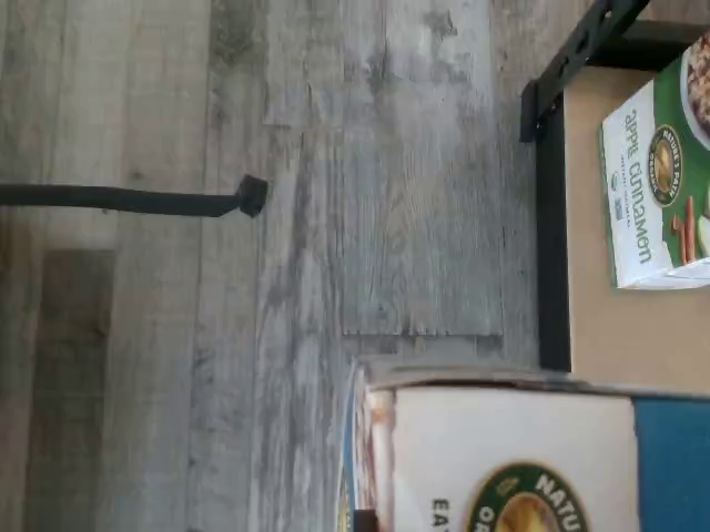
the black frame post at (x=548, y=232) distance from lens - 53 cm.
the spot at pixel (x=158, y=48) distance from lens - 58 cm.
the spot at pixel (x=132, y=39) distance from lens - 58 cm.
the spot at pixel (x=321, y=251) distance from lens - 55 cm.
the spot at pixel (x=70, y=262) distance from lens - 54 cm.
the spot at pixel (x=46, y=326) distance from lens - 53 cm.
